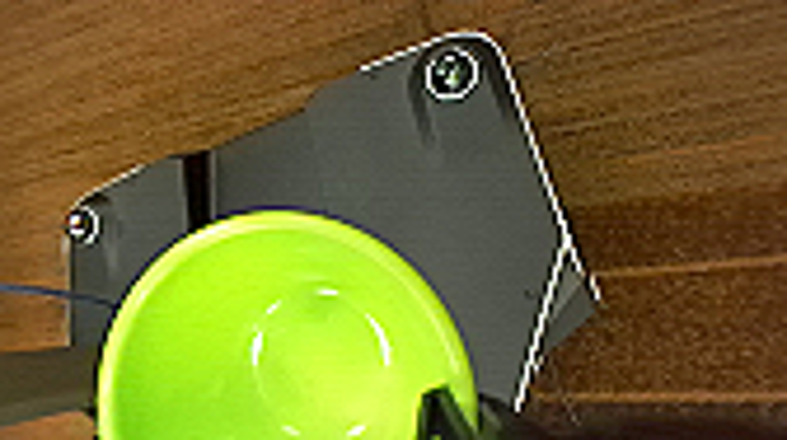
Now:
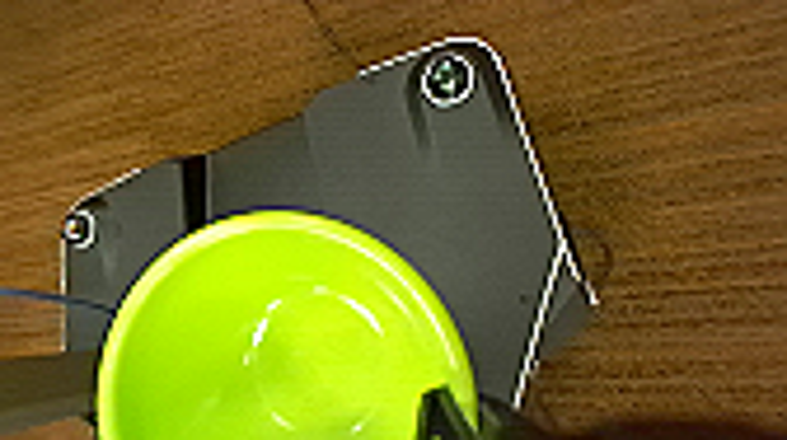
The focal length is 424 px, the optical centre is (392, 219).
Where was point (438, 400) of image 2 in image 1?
on the gripper
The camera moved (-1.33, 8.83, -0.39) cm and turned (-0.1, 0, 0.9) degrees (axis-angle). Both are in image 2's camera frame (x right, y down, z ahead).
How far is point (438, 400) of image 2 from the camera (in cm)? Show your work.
In image 1: it moves with the camera, so can't triangulate
Estimated depth ≈ 11.9 cm
